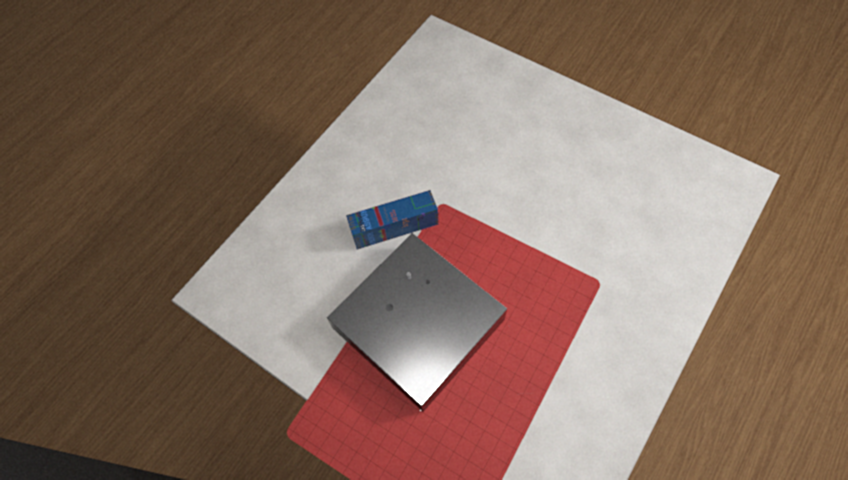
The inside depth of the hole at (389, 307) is 11mm.
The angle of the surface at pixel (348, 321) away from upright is 90 degrees.
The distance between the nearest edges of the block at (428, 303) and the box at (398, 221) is 29mm.
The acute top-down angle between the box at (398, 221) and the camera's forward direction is 77 degrees.
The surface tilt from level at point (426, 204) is 0 degrees.
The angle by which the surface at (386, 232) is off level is 90 degrees.
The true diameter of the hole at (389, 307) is 13mm.
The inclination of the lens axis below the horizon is 63 degrees.
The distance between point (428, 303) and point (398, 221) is 162mm.
